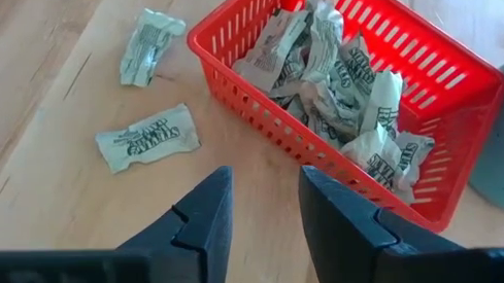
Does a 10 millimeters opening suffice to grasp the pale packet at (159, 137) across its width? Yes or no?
No.
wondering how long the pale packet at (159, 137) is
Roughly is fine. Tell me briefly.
I'd put the pale packet at (159, 137) at 54 millimeters.
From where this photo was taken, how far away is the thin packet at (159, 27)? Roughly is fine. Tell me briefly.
Its depth is about 217 millimeters.
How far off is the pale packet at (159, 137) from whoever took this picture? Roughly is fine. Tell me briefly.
193 millimeters or so.
